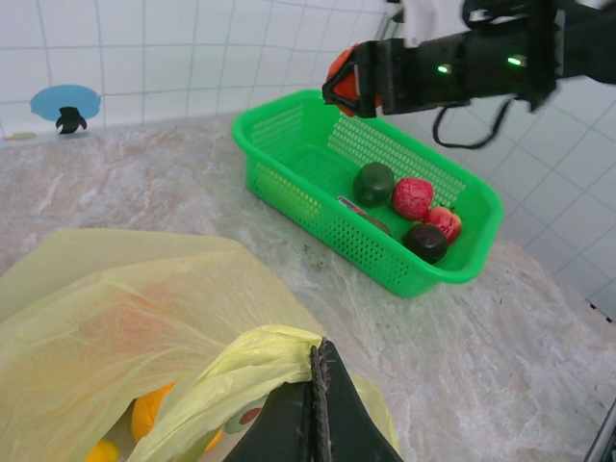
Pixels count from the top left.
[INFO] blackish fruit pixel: column 424, row 241
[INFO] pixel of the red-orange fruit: column 345, row 82
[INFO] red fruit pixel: column 414, row 197
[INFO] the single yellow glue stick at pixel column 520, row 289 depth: Not in frame.
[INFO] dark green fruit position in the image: column 372, row 183
